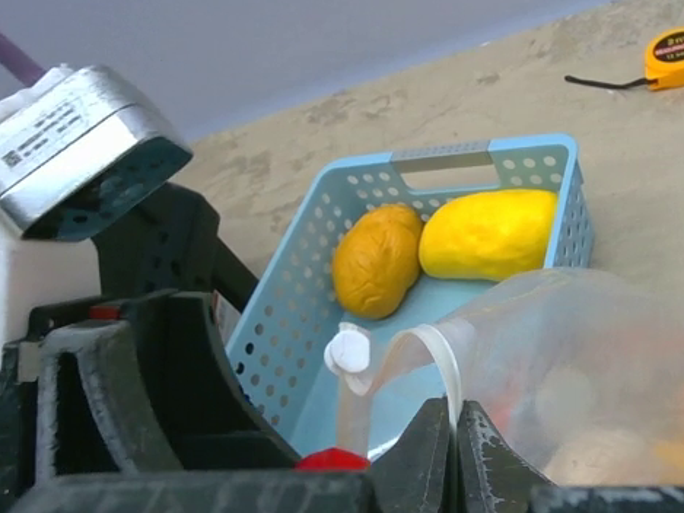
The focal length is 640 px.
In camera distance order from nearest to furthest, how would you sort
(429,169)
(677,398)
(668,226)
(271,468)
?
(271,468) < (677,398) < (668,226) < (429,169)

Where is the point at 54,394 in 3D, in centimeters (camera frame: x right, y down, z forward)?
(-5.9, 2.9, 14.6)

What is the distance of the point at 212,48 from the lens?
777 millimetres

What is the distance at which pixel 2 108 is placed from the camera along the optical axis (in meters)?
0.173

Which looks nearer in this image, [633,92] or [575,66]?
[633,92]

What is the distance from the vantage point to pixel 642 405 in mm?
270

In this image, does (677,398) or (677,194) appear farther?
(677,194)

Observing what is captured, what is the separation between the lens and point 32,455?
0.159m

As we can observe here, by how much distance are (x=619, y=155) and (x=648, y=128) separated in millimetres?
33

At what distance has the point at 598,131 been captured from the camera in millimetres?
491

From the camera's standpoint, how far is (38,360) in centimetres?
16.0

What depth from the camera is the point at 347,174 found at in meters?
0.504

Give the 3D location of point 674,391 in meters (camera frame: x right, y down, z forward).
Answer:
(0.161, 0.066, 0.284)

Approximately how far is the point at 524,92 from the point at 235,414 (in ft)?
1.481

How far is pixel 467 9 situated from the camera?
2.169 ft

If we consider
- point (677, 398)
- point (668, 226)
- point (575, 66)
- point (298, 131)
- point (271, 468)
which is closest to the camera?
point (271, 468)

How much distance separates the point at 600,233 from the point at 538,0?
1.065 feet

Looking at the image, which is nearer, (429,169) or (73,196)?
(73,196)

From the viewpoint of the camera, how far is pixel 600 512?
1.21 inches

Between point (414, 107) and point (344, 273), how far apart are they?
0.254 meters

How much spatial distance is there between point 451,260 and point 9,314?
12.39 inches

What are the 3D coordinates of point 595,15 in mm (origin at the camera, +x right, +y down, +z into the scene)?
(250, -241, 592)

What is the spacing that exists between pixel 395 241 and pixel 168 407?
0.261 metres
